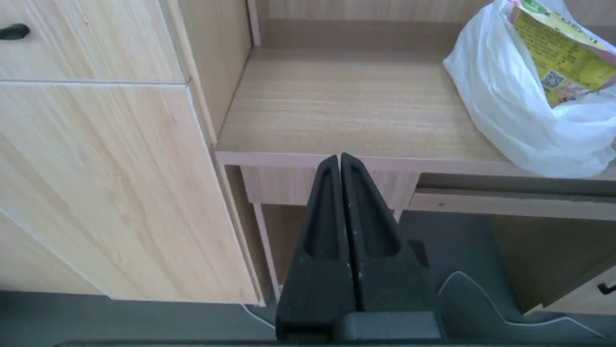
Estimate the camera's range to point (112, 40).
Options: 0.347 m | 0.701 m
0.347 m
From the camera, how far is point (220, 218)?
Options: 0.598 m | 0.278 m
0.598 m
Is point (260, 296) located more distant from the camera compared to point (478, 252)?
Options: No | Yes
No
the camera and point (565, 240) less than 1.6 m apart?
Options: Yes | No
Yes
